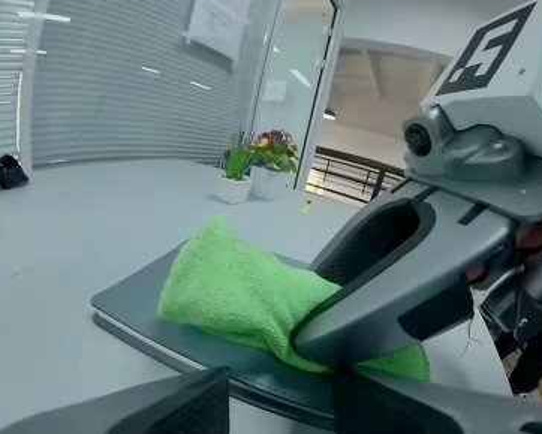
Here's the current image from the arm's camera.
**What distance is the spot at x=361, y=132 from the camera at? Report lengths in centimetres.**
Seen from the camera, the spot at x=361, y=132 lies at a depth of 395.0 centimetres.

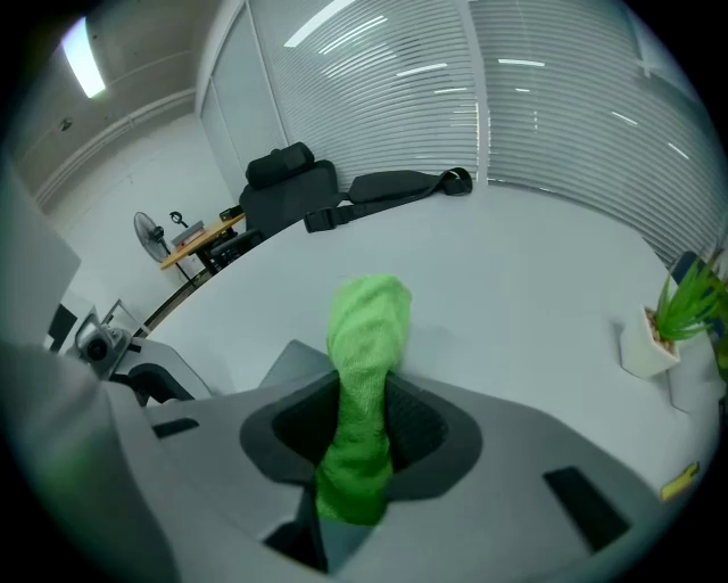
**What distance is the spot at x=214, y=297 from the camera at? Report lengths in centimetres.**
Seen from the camera, the spot at x=214, y=297 lies at a depth of 26.7 centimetres.

